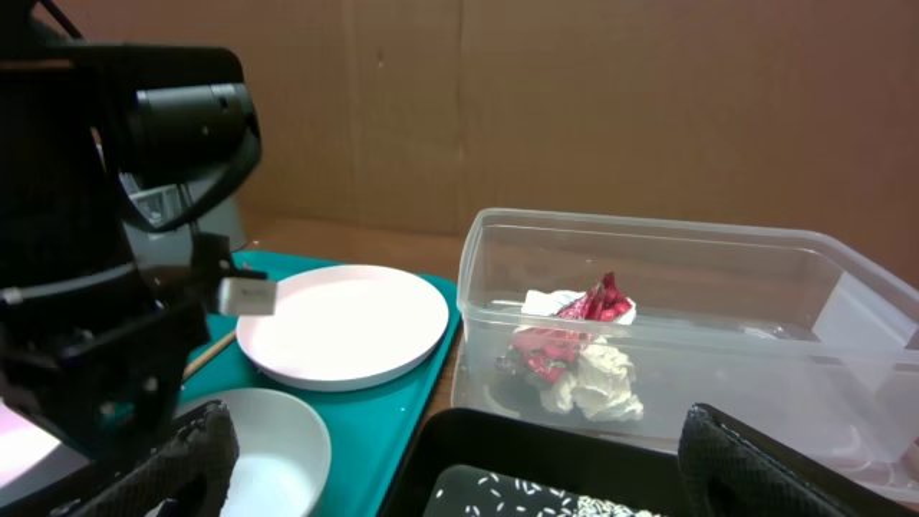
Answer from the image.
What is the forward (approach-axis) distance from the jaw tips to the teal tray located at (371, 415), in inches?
7.4 in.

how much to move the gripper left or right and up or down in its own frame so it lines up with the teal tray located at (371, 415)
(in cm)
6.3 cm left and 17.6 cm down.

